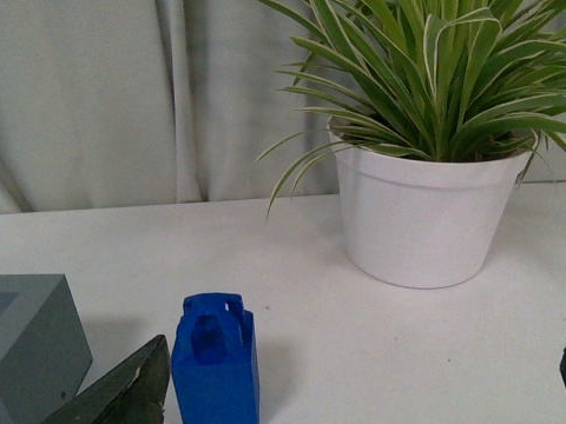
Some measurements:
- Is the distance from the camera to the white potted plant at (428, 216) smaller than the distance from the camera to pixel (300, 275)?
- Yes.
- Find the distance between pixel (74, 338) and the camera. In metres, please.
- Approximately 0.331 m.
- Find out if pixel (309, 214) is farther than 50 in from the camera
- No.
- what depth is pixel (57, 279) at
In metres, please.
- Approximately 0.316 m.
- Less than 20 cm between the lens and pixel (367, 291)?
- No.
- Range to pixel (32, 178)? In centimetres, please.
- Approximately 58.7 cm.
